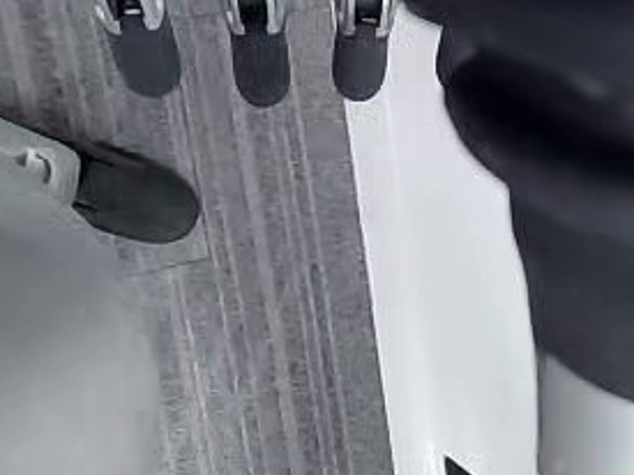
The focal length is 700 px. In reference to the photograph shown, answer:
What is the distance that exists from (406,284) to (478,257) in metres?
0.097

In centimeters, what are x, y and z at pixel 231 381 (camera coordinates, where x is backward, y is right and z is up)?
(-64.2, -7.1, -12.2)

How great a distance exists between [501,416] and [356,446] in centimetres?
17.1

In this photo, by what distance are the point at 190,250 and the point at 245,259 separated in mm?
47

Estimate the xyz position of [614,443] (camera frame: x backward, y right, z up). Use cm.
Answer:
(-6.7, 2.8, -1.9)

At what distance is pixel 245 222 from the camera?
610 mm

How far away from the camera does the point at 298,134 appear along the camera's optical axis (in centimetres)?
60.2

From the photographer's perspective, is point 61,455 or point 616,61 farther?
point 61,455

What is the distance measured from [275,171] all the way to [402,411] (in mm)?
255

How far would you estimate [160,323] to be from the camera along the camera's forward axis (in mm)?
613

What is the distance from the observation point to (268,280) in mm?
629

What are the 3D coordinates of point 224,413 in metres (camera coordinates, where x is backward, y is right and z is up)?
(-0.648, -0.077, -0.150)

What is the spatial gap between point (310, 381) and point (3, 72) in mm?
361

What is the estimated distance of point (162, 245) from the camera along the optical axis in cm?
59.2

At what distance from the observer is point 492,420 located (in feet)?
1.911

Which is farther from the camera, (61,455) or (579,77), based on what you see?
(61,455)

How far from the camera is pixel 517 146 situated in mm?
68

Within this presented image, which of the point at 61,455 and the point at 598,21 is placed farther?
the point at 61,455

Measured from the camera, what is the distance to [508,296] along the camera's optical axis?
522 mm

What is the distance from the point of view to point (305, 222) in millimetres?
624
